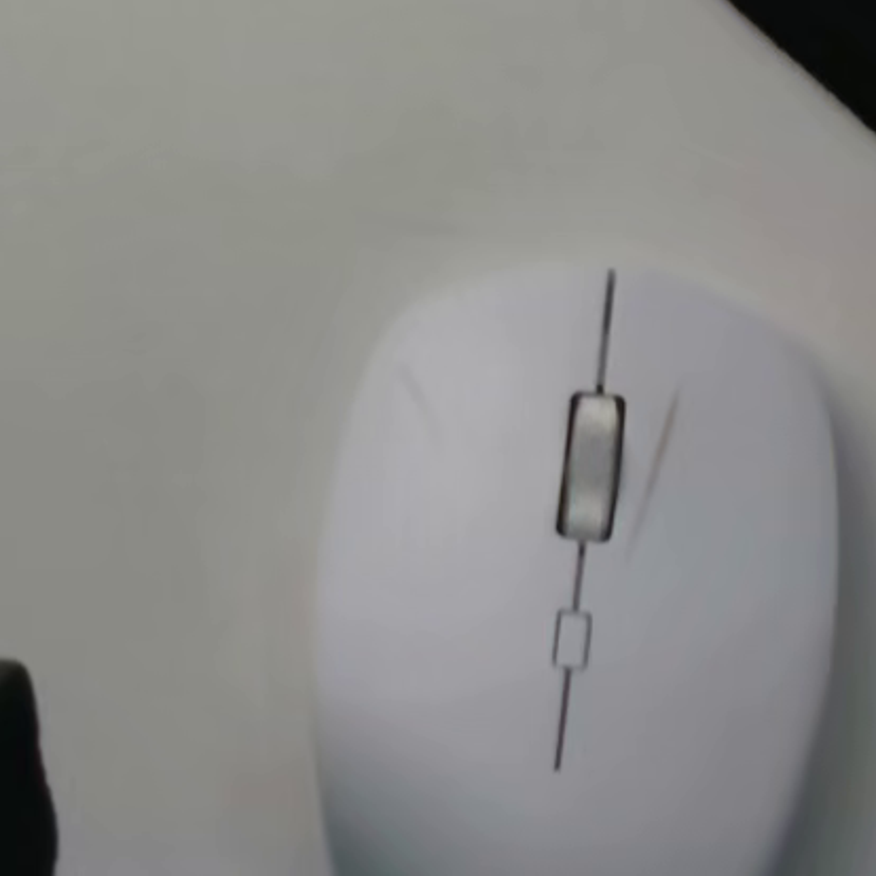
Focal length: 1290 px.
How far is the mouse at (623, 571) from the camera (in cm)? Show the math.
Physical size ≈ 6.2 cm
Edge pixels: (318, 571), (836, 571)
Apparent size = 836 - 318 = 518 px
Depth = focal length × physical size / apparent size = 1290 × 6.2 / 518 = 15.4 cm
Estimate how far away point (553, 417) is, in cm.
15.2
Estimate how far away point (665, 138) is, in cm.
16.2
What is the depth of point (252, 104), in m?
0.163
